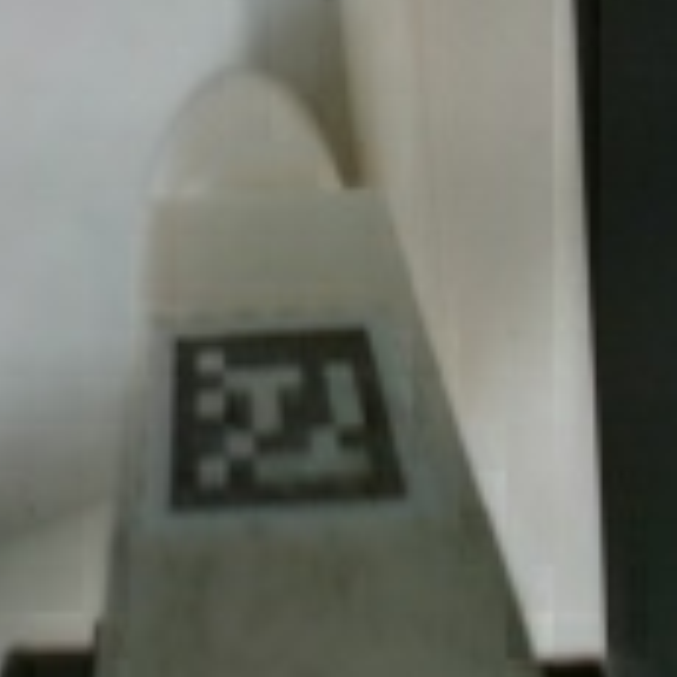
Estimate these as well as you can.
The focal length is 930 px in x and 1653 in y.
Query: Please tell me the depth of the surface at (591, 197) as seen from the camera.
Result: The surface at (591, 197) sits about 6.4 inches away.
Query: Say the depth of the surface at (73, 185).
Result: Roughly 5.6 inches.
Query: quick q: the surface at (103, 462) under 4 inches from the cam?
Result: nope
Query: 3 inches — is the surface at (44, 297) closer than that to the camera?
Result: nope
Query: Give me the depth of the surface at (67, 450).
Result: Depth: 5.9 inches.
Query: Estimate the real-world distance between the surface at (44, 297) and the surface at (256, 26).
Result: About 1.6 inches.
